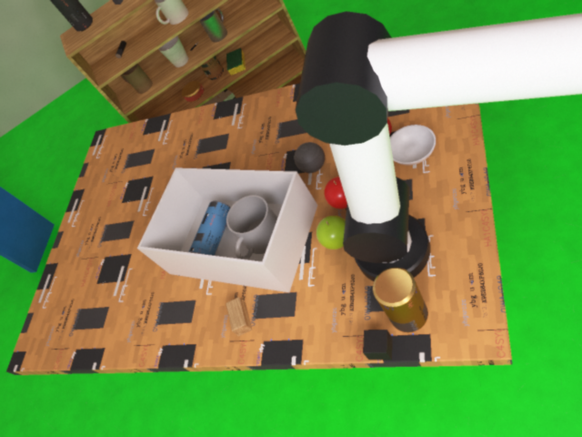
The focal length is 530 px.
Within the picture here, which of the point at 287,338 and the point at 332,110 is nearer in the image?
the point at 332,110

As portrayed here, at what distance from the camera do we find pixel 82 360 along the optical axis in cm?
112.5

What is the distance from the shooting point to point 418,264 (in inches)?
35.87

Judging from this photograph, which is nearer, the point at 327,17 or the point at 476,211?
the point at 327,17

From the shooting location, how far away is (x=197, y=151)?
52.72 inches

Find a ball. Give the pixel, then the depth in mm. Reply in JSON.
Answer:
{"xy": [309, 157], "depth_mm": 1102}

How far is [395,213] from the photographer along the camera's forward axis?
82.6cm

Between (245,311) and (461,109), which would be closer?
(245,311)

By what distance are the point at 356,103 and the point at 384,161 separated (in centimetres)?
15.5

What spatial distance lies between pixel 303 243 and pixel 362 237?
0.799 feet

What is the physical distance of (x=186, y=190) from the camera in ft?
3.878

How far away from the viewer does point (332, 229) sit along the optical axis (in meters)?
0.984

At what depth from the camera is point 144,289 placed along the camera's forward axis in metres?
1.165

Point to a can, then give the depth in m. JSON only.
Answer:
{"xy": [211, 228], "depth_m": 1.109}

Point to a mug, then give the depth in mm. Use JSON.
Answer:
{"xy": [247, 220], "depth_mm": 1121}

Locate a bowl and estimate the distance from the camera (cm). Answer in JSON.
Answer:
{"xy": [412, 144], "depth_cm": 108.7}

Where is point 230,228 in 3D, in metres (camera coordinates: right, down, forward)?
(-0.120, 0.019, 1.047)

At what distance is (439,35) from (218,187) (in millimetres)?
683

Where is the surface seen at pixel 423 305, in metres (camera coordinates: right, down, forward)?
(0.214, 0.140, 0.850)

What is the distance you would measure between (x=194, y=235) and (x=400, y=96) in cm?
71.7

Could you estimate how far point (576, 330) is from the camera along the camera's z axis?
55.19 inches
